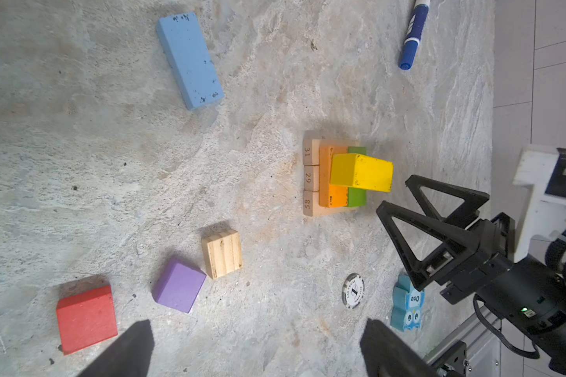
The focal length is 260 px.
(1) The gripper's maximum opening is 6 centimetres. Is the purple cube at (175,291) narrow enough to go between the fingers?
Solution: Yep
(2) how far and which way, in camera directions (left/right, up/down, forward/back), is the purple cube at (175,291) from the light blue block at (178,29)? [centimetres] Count right and down and forward as positive.
Solution: [-0.4, 18.1, 0.7]
(3) Based on the image, is the light blue block at (178,29) more than 2 centimetres across?
Solution: Yep
